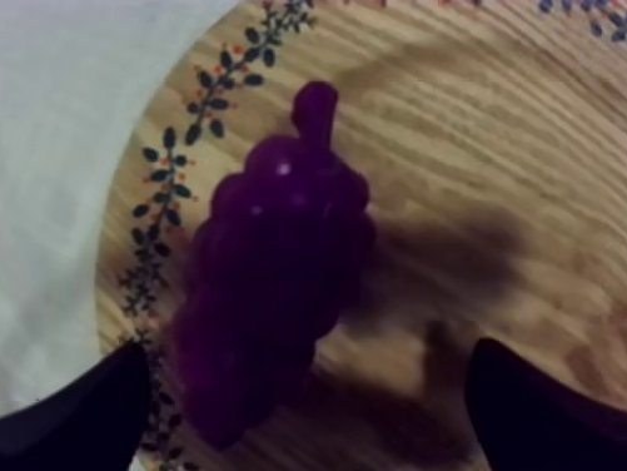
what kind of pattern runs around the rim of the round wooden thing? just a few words leafy sprigs with small berries
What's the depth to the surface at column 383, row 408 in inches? 7.8 inches.
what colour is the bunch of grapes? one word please purple
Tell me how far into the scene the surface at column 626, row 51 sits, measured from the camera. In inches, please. 6.5 inches.
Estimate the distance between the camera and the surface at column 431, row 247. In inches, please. 7.4 inches.
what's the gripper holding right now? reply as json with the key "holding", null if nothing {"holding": null}
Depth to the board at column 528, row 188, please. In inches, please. 7.1 inches.
